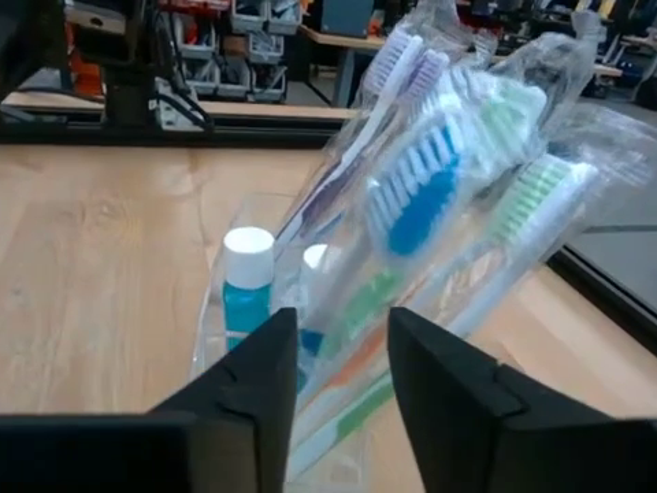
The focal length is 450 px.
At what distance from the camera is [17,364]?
228 mm

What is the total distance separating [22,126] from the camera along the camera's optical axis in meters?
0.437

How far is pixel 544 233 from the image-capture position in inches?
4.84

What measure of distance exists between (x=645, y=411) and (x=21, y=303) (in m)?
0.395

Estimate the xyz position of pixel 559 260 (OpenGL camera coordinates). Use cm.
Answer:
(20.5, -1.3, -40.7)

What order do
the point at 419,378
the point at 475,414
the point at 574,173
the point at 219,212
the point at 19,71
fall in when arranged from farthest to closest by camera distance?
the point at 219,212, the point at 19,71, the point at 574,173, the point at 419,378, the point at 475,414

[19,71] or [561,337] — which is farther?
[561,337]

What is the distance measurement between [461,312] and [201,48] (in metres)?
2.139

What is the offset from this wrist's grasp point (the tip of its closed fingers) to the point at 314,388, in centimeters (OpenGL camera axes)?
(-0.8, -2.9, -4.2)

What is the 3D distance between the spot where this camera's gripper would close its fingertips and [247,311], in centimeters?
10.2

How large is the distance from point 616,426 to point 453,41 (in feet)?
0.639

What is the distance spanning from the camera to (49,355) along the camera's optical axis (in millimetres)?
238

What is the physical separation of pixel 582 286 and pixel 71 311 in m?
0.391

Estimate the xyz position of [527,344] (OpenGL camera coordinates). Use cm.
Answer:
(13.9, -6.9, -32.0)

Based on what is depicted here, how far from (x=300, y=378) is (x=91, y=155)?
41.0 cm

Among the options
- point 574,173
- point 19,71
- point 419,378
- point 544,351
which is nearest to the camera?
point 419,378

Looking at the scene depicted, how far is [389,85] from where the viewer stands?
21.1cm

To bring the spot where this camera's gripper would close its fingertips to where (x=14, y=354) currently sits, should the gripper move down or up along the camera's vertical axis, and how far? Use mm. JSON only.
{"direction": "down", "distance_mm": 41}

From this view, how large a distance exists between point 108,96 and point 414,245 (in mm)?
453

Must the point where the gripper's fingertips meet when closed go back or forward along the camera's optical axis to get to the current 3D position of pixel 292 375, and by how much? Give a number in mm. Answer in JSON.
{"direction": "back", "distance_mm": 22}

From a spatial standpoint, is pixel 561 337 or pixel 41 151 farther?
pixel 41 151

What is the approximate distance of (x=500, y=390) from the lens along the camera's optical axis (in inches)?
2.61

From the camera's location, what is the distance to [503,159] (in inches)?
5.05

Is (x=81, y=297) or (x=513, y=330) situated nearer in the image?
(x=81, y=297)

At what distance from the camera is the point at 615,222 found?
2.652 m

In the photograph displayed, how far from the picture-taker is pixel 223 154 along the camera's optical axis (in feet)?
1.694

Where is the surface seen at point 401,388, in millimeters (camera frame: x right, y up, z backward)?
(15, -30, -96)
